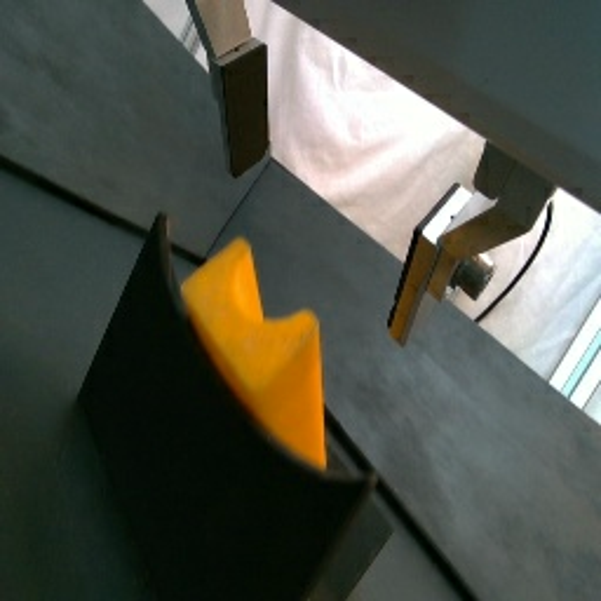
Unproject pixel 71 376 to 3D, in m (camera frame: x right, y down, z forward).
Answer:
(-0.106, 0.026, 0.175)

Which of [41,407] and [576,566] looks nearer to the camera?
[41,407]

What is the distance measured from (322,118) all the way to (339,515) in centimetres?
63.6

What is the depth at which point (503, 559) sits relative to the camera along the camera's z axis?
10.97 inches

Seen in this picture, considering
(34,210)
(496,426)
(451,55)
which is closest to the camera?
(451,55)

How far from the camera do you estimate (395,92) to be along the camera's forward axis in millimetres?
597

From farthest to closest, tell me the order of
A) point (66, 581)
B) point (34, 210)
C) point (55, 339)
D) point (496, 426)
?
point (496, 426)
point (34, 210)
point (55, 339)
point (66, 581)

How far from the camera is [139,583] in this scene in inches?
4.91

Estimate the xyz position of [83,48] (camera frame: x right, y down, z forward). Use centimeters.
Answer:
(-20.1, -18.3, 34.9)

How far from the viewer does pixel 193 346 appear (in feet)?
0.44

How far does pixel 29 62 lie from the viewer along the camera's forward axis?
0.31m

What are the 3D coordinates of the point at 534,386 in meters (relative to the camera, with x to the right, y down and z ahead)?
(0.245, 0.063, 0.370)

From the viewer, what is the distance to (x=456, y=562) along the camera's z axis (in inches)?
10.92

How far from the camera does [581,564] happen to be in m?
0.28

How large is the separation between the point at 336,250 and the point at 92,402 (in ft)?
1.18

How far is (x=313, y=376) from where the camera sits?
0.13 meters

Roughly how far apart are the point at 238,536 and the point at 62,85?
0.35 meters

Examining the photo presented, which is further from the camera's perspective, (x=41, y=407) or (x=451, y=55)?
(x=41, y=407)

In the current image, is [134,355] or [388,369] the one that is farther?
[388,369]

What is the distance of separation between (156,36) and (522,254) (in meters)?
0.52

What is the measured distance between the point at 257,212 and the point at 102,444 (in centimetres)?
39.5

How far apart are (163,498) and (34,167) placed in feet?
0.90

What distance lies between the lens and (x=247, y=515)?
0.367ft
